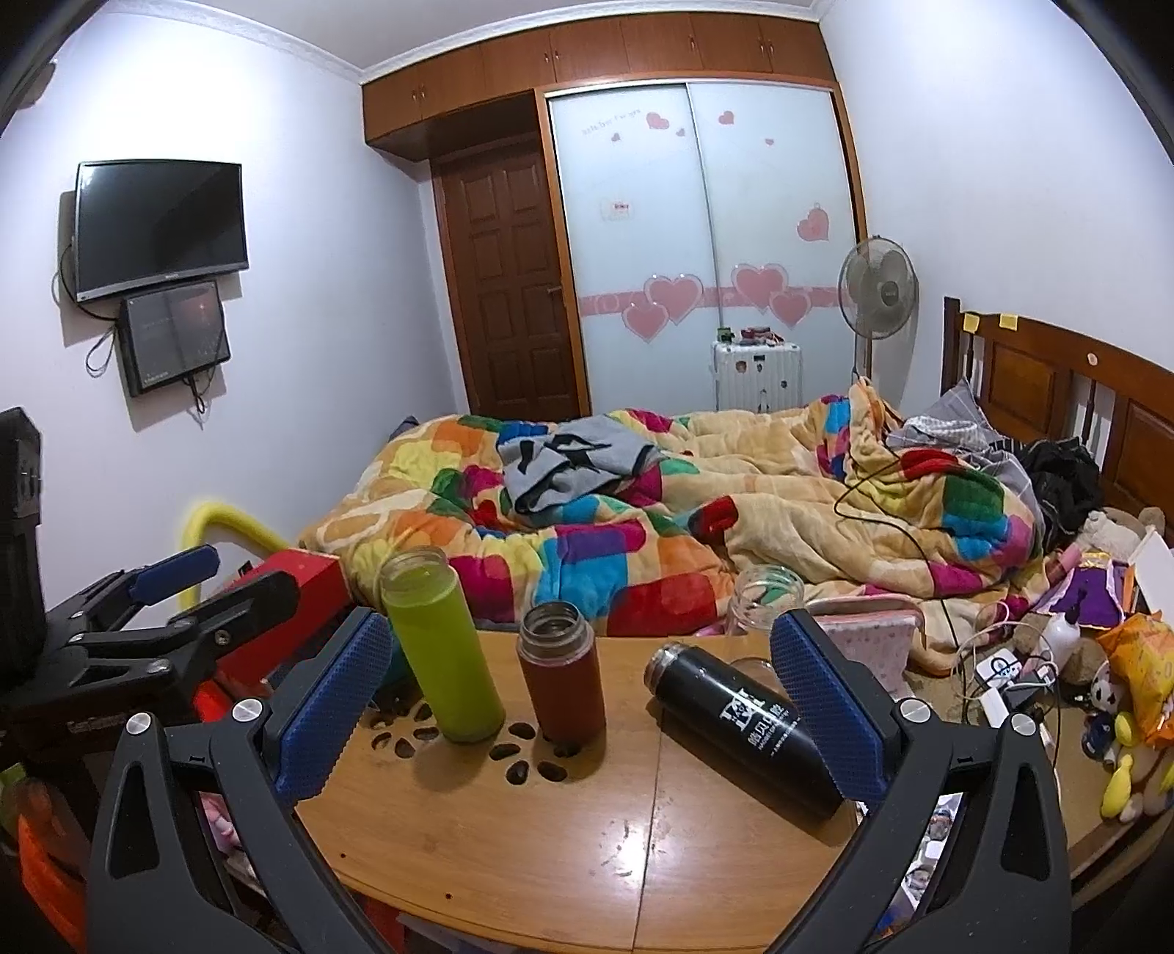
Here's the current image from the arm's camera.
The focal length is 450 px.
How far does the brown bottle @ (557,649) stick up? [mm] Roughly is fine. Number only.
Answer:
128
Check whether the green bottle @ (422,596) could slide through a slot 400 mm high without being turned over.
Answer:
yes
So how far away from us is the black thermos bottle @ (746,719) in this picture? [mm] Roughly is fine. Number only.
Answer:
290
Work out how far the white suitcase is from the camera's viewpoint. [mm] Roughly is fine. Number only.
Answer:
1722
